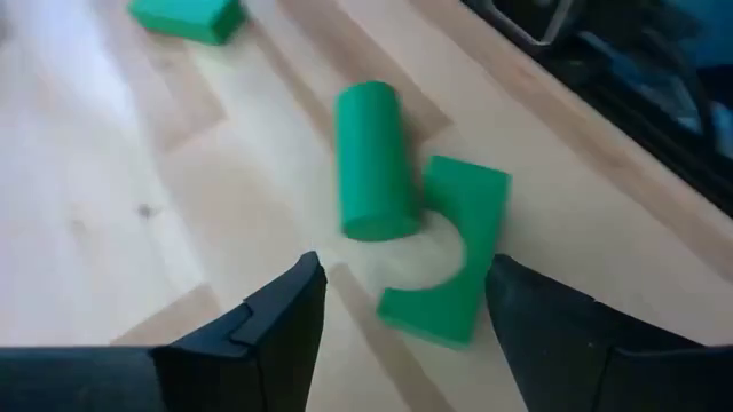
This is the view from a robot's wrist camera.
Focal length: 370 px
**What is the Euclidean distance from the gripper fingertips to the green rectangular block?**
The green rectangular block is 18.3 cm away.

